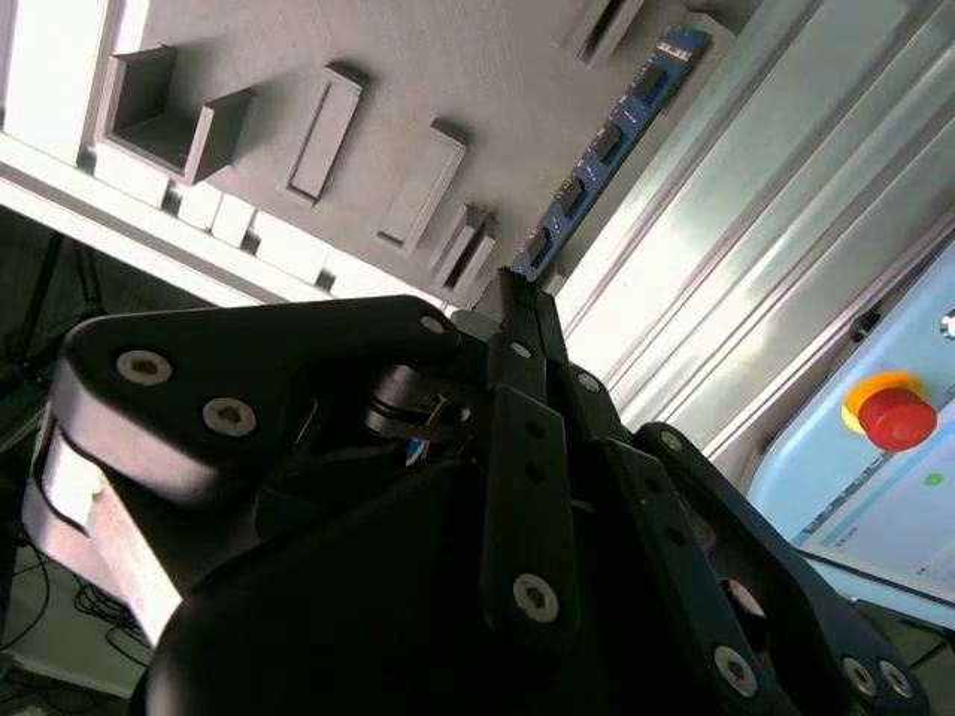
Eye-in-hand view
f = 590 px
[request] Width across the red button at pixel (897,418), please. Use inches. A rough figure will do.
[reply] roughly 1 in
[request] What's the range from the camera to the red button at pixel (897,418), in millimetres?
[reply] roughly 264 mm
